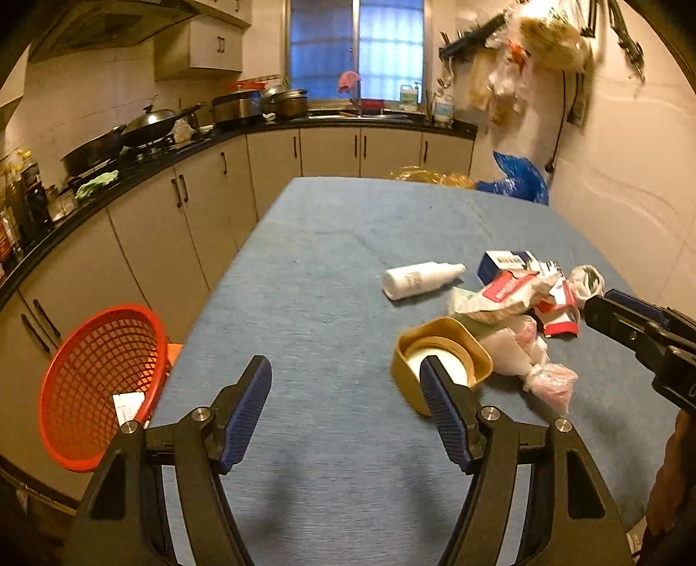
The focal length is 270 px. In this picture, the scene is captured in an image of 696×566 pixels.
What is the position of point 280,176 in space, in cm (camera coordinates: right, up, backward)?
(-43.0, 73.2, -160.7)

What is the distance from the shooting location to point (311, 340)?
22.6 cm

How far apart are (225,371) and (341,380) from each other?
9.5 centimetres

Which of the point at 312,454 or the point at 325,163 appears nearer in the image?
the point at 312,454

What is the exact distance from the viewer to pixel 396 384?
0.191 meters

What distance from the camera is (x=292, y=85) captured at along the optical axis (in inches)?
67.91

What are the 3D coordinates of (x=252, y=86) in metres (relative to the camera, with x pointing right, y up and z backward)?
(-0.658, 1.427, -1.404)

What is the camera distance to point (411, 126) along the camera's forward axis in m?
1.345

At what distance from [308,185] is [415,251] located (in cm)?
31.0

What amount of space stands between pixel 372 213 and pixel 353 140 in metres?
1.264

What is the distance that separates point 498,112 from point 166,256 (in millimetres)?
1595

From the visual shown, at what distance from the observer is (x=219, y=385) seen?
18.3 centimetres

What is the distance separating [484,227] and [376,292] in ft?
0.912

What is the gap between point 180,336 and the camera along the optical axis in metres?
1.009

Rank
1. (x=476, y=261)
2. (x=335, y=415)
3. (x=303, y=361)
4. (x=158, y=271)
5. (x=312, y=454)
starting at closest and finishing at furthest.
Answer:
(x=312, y=454)
(x=335, y=415)
(x=303, y=361)
(x=476, y=261)
(x=158, y=271)

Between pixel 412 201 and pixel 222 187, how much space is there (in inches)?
46.75

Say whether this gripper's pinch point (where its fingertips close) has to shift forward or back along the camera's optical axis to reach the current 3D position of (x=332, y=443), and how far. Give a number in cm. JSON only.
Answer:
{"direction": "forward", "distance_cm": 2.5}

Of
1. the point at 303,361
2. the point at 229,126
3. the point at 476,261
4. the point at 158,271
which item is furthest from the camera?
the point at 229,126

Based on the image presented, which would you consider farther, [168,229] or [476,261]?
[168,229]

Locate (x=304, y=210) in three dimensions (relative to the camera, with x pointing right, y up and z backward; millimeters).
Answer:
(-69, 132, -433)

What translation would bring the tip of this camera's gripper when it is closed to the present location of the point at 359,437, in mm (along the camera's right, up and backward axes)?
(9, -65, -29)

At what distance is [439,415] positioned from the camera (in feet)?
0.290

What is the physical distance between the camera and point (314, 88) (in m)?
1.750

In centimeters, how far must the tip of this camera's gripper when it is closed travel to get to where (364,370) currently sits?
7.9

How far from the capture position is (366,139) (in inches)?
55.98

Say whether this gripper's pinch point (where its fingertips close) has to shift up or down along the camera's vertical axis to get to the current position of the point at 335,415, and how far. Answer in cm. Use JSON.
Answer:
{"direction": "down", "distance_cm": 5.4}

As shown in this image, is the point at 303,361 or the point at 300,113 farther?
the point at 300,113
